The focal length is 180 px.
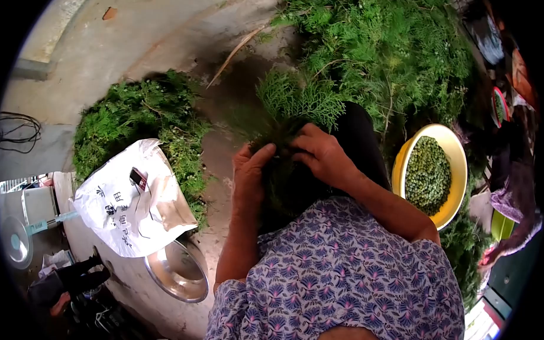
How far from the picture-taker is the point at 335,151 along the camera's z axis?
0.251m

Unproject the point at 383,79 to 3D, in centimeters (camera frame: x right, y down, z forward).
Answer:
(43.5, -35.3, 54.3)

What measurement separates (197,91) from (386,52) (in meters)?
0.895

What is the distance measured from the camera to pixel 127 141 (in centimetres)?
68.0

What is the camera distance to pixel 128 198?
2.331 ft

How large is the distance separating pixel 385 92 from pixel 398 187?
1.197 ft

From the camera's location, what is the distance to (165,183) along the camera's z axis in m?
0.706

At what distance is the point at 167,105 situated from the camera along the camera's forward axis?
2.357 feet

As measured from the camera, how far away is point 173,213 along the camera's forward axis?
726mm

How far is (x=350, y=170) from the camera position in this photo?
0.822ft

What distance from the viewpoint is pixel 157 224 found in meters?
0.631

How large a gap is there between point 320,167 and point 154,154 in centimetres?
68.7

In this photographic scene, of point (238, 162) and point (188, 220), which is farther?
point (188, 220)

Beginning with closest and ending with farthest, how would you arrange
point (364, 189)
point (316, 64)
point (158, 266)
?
point (364, 189), point (316, 64), point (158, 266)

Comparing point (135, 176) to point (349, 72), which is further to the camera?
point (135, 176)

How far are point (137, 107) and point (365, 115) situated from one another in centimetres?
91.6

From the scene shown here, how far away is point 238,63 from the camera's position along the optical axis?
77.3 centimetres

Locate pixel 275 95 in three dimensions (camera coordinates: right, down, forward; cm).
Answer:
(0.5, -11.6, 26.7)

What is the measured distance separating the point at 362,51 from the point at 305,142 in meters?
0.581

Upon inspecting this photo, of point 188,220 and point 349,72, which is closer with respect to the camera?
point 349,72

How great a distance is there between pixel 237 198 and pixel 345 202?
0.651 feet

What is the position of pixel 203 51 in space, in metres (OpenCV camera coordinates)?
(-0.358, -0.618, 0.754)

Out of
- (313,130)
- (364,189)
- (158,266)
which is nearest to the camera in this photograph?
(364,189)
